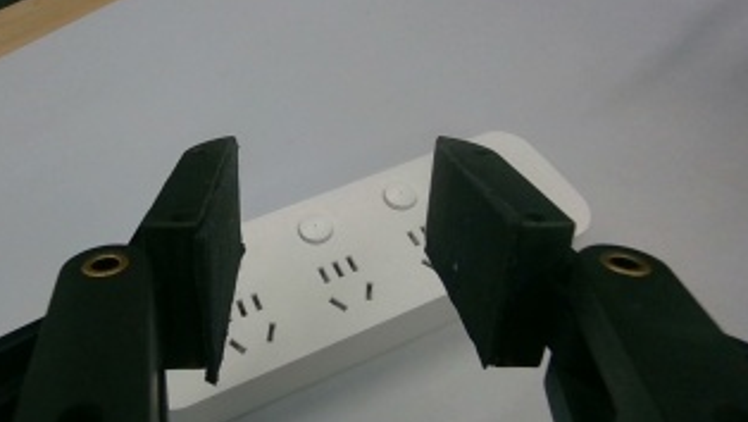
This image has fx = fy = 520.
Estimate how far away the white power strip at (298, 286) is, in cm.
22.5
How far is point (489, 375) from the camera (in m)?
0.218
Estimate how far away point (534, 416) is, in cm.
20.8
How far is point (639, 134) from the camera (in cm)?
29.5
